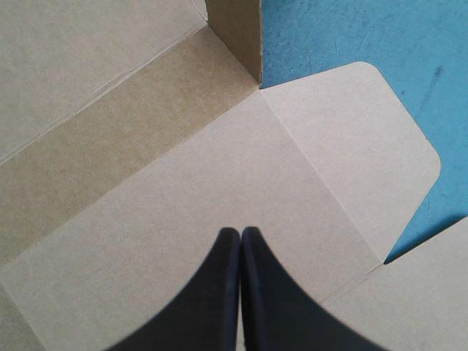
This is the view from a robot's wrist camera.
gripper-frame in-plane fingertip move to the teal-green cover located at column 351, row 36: Right 11 cm; up 6 cm.
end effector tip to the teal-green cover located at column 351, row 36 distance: 29 cm.
